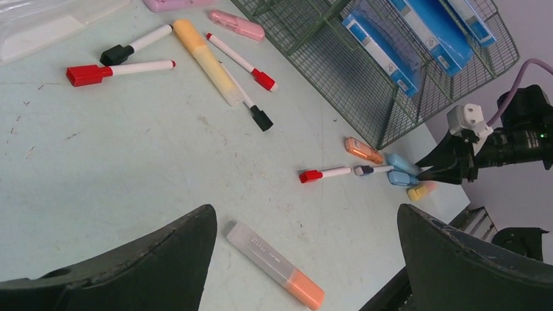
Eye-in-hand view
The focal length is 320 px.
To crop the red-capped marker at pixel column 87, row 74 out of the photo while keeping the orange highlighter at pixel column 243, row 237, which edge should you trim from: top or bottom? Return JSON.
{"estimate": "top"}
Counting the red-capped marker at pixel column 87, row 74 and the yellow highlighter at pixel column 191, row 39, how many lie further right in the image than the yellow highlighter at pixel column 191, row 39: none or one? Return JSON.
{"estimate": "none"}
If this photo were printed on clear film and viewed from the back, would the red-capped marker at pixel column 87, row 74 be on the right or left of the orange highlighter at pixel column 243, row 237? Return JSON.
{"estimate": "right"}
